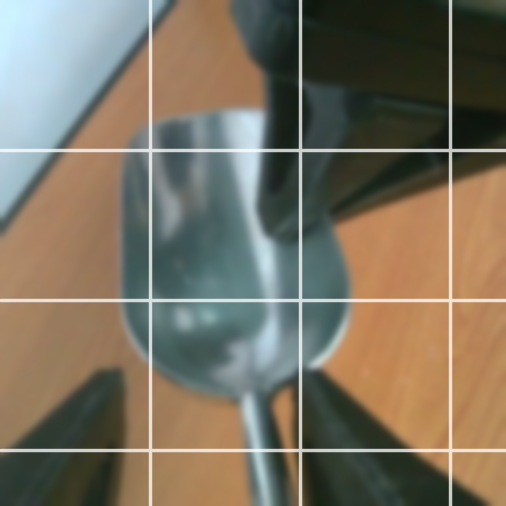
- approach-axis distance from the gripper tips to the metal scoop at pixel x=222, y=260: 2.3 inches
